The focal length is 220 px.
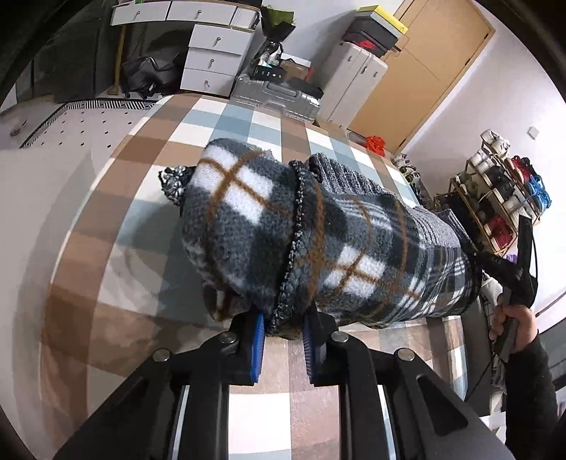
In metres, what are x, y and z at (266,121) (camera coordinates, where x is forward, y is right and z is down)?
(0.405, -0.036, -0.250)

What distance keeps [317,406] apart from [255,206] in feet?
0.646

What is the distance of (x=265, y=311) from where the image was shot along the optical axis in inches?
3.84

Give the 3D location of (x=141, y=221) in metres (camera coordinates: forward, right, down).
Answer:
(0.194, -0.149, -0.022)

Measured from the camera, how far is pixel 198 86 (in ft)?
3.213

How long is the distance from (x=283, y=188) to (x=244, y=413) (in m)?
0.182

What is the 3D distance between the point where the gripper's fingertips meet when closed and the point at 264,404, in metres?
0.114

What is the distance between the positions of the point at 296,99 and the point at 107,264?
1.124m

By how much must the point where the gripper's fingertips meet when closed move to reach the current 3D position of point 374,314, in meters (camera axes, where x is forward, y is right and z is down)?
(0.010, 0.066, 0.017)

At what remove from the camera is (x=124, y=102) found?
87.0cm

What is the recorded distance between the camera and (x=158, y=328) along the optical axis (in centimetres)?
15.2

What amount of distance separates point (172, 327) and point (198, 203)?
0.124 m

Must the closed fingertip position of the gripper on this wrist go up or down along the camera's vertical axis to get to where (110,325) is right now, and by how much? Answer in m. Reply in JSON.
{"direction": "down", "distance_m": 0.034}

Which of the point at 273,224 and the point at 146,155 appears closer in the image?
the point at 273,224

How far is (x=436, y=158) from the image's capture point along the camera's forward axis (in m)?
1.495

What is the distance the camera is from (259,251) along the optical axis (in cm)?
9.7

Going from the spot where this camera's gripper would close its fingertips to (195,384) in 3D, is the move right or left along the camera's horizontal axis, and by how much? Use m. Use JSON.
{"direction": "left", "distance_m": 0.026}

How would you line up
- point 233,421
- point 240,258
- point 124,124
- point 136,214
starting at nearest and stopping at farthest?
1. point 240,258
2. point 233,421
3. point 136,214
4. point 124,124

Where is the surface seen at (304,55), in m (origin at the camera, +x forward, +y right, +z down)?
(1.168, 0.156, -1.374)

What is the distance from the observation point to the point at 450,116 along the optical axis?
1.288m

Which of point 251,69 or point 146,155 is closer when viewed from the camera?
point 146,155

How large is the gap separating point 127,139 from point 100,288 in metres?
0.227

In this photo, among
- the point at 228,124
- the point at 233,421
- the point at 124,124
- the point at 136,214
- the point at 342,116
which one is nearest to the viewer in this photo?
the point at 233,421

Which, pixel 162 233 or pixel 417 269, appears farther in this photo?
pixel 162 233

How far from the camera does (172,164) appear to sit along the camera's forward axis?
0.250 meters

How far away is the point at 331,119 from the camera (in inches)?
49.84

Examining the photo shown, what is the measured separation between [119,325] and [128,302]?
2.3 cm
